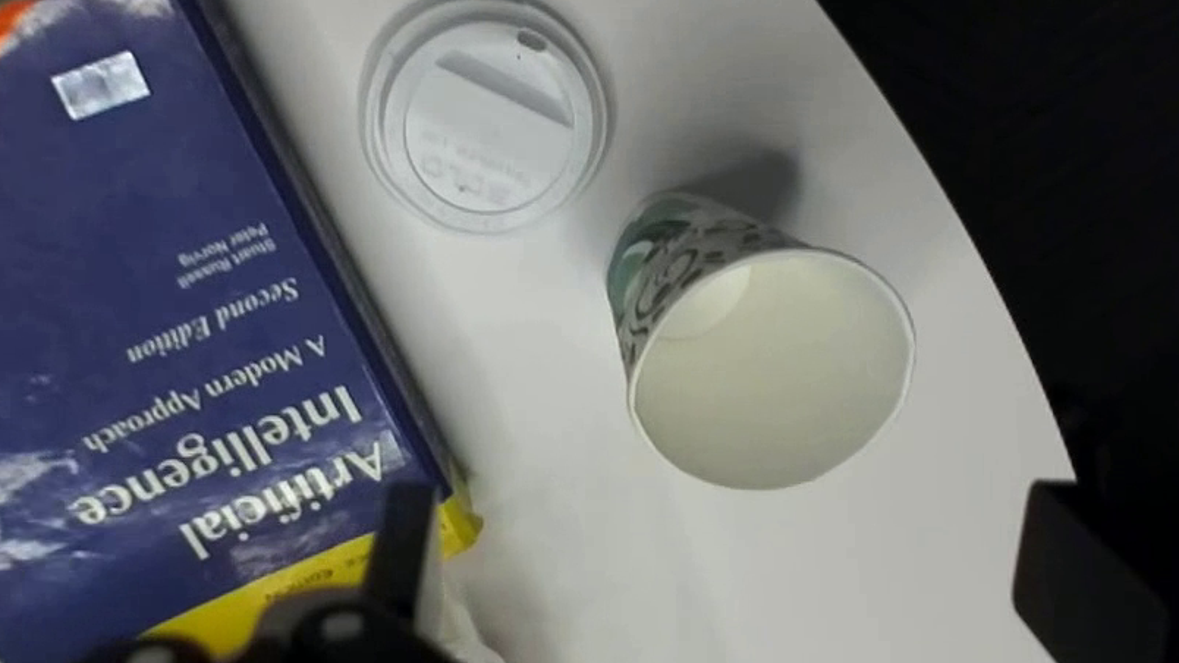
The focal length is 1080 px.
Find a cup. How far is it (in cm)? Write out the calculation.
Location: (761, 342)
Edges: (695, 478), (794, 238)
Apparent size = sqrt((794 - 695)**2 + (478 - 238)**2) = 260 px
Actual size ~ 8.0 cm
Depth = focal length * actual size / apparent size = 1080 * 8.0 / 260 = 33.2 cm
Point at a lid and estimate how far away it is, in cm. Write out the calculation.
Location: (486, 112)
Edges: (375, 171), (587, 51)
Apparent size = sqrt((587 - 375)**2 + (171 - 51)**2) = 244 px
Actual size ~ 8.4 cm
Depth = focal length * actual size / apparent size = 1080 * 8.4 / 244 = 37.2 cm
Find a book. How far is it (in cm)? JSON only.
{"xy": [44, 305], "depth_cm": 35.1}
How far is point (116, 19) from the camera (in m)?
0.32
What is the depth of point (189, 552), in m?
0.40
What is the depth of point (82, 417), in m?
0.37
